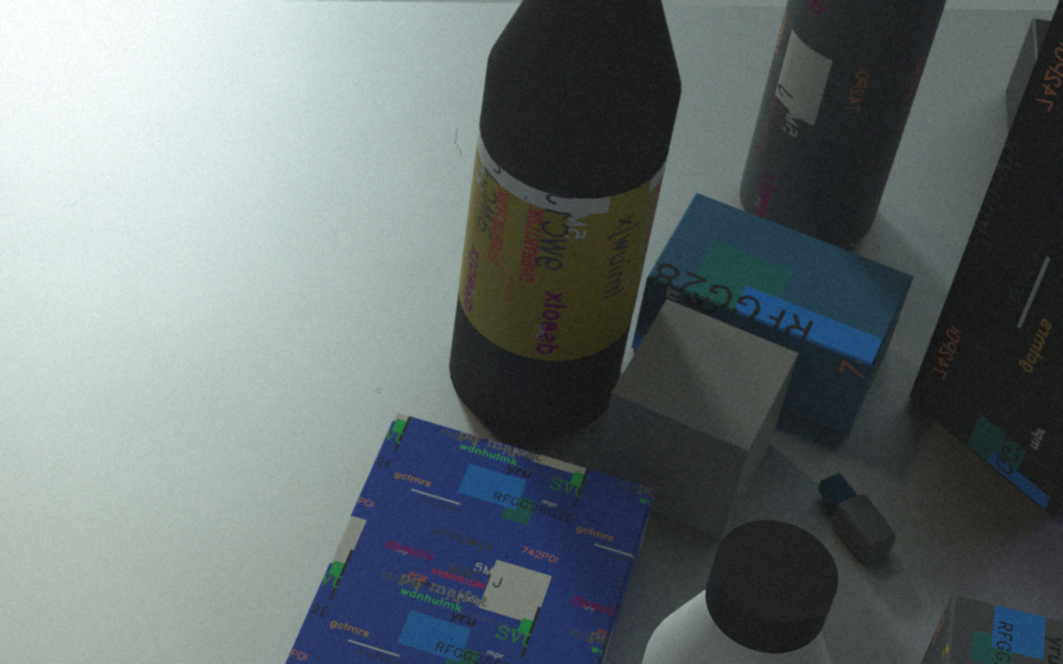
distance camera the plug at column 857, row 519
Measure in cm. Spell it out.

Seventy centimetres

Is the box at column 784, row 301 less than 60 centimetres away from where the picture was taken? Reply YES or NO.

NO

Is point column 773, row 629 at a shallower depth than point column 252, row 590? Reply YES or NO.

YES

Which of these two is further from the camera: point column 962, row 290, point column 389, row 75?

Point column 389, row 75

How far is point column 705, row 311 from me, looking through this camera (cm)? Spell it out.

Seventy-three centimetres

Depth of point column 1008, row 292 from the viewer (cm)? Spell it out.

Sixty-nine centimetres

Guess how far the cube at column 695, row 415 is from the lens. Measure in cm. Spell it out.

Sixty-eight centimetres

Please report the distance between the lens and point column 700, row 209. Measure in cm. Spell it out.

Seventy-five centimetres

